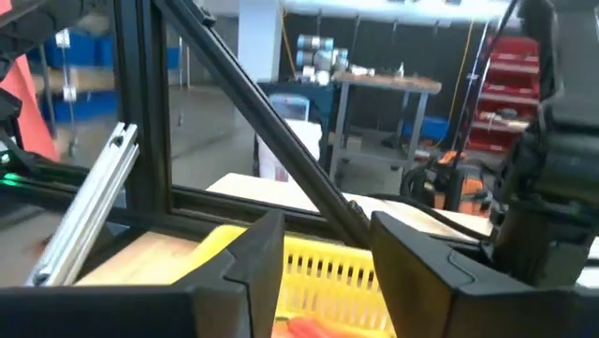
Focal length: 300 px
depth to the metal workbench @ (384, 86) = 214.2 cm
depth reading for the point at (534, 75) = 298.2 cm
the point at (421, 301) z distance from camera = 7.0 cm
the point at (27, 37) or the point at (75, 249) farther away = The point at (27, 37)
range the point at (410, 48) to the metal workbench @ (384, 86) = 198.0 cm
